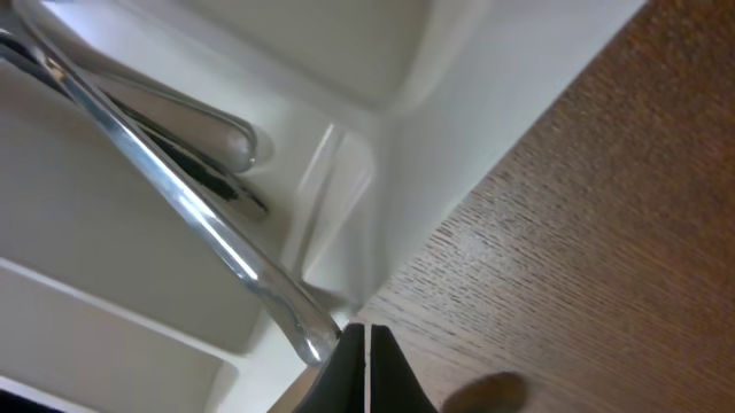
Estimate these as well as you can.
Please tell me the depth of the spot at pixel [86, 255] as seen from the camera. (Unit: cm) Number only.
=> 12.3
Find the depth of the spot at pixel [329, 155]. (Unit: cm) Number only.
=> 12.5
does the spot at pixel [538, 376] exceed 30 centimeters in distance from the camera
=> no
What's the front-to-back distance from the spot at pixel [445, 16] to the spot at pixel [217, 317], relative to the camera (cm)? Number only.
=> 3.0
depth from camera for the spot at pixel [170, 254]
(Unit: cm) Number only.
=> 13.1
